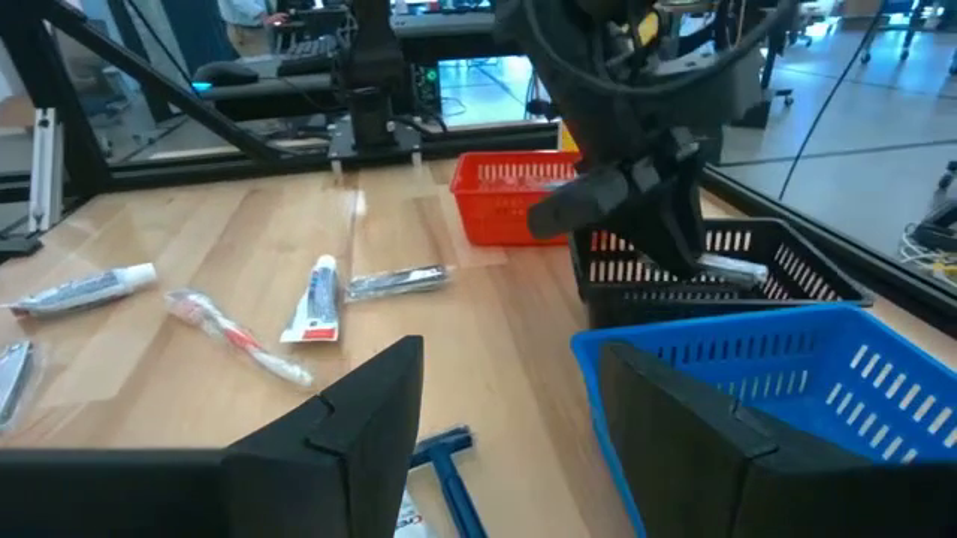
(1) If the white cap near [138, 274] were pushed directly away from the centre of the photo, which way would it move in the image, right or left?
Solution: Left
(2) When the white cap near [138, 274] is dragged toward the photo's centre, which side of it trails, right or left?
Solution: Left
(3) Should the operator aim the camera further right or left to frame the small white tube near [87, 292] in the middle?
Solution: Left
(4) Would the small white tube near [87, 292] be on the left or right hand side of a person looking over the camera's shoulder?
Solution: Left
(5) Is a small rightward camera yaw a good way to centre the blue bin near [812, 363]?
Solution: Yes
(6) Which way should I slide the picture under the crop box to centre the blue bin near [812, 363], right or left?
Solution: Left
